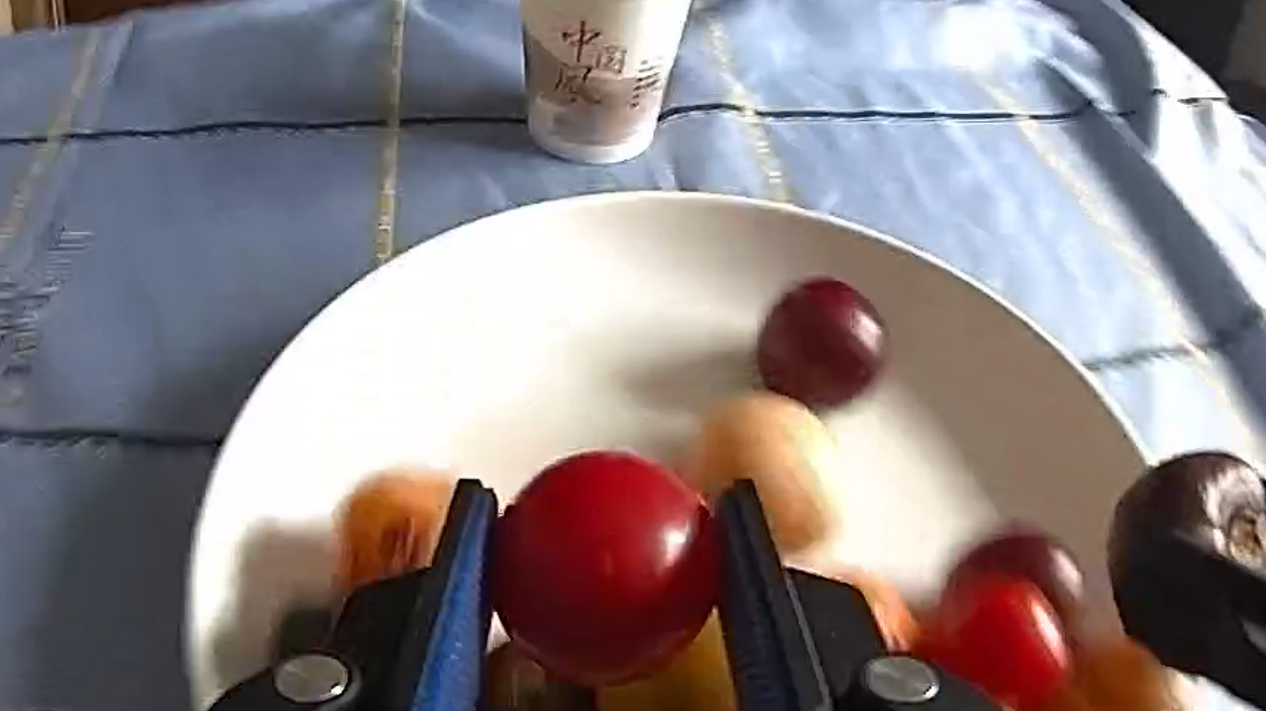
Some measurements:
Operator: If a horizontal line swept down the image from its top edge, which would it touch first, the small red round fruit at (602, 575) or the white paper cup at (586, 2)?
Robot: the white paper cup
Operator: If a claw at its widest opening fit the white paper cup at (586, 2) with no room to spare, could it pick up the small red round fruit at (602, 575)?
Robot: yes
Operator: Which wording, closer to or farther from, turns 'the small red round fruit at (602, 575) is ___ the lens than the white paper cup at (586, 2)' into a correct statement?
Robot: closer to
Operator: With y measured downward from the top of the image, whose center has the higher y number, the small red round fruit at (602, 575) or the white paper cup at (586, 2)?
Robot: the small red round fruit
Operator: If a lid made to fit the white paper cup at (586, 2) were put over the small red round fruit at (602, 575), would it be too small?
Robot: no
